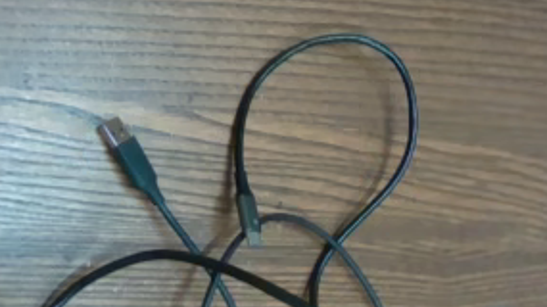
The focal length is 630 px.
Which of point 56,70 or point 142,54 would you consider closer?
point 56,70

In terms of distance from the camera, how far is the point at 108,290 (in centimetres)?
30.8

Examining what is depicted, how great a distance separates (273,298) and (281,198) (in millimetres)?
58

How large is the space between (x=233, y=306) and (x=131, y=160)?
9.8 centimetres

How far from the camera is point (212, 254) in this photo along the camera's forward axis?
0.343 m

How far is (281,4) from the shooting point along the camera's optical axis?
0.384m

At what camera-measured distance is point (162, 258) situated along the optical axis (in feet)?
1.058

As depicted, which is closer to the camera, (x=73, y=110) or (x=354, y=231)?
(x=73, y=110)

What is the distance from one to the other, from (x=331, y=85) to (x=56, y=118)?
0.175 meters

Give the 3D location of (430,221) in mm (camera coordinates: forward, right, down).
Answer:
(438, 104, 46)

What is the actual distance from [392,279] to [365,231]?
0.126 feet

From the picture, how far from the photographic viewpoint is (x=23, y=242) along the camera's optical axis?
0.940 ft

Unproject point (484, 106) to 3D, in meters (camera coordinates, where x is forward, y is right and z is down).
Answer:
(0.476, 0.148, -0.033)

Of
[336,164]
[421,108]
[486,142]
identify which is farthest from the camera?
[486,142]

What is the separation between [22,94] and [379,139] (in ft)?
0.747

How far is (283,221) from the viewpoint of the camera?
37.2 cm

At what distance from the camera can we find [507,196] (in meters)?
0.482

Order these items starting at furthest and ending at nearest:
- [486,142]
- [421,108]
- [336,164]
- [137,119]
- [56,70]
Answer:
[486,142] → [421,108] → [336,164] → [137,119] → [56,70]

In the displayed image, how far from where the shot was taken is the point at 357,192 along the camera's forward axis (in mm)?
405

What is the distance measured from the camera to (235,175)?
34.8 centimetres

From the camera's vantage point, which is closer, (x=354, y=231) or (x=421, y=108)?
(x=354, y=231)

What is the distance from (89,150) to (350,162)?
16.9 centimetres

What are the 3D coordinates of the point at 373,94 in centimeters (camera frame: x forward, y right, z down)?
(41.9, 6.2, -3.7)
